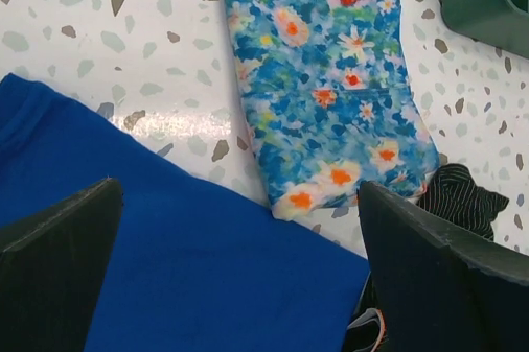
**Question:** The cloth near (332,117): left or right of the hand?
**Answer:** Right, I think.

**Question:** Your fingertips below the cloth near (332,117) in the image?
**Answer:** Yes.

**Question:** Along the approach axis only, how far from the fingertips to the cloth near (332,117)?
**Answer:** Approx. 15.8cm.

